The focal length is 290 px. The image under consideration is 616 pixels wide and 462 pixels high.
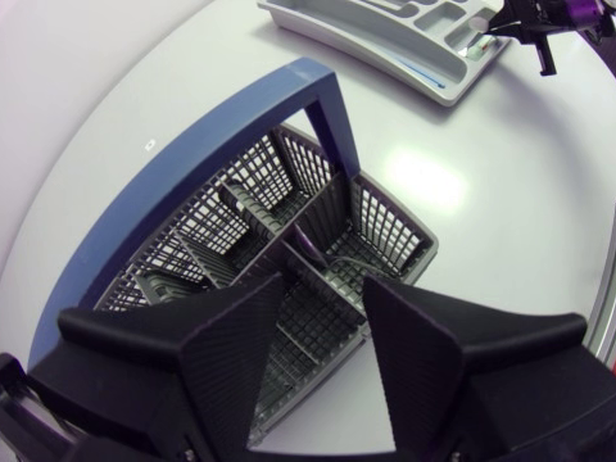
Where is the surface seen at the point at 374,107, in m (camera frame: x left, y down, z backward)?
(-0.080, -0.150, -0.325)

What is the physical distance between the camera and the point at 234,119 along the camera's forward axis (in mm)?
80

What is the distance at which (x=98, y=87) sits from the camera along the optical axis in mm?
444

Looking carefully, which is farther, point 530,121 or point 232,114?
point 530,121

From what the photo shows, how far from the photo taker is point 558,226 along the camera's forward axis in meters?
0.239

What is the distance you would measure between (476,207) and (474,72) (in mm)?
176

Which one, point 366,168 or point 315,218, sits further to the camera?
point 366,168

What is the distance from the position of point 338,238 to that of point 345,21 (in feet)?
1.185

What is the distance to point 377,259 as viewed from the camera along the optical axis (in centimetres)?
26.2

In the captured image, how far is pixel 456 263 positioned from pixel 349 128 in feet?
0.645

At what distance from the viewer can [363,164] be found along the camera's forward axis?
0.998ft

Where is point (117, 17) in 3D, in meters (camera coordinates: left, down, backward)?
(0.398, -0.418, -0.372)

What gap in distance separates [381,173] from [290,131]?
0.446 ft

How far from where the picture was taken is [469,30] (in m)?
0.331

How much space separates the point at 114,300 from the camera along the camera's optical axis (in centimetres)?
20.0

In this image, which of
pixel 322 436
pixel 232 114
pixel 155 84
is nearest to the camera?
pixel 232 114

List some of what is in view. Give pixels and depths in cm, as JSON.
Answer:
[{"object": "blue handle", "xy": [318, 122], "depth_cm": 11.6}]

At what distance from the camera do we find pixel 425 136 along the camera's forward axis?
11.84 inches
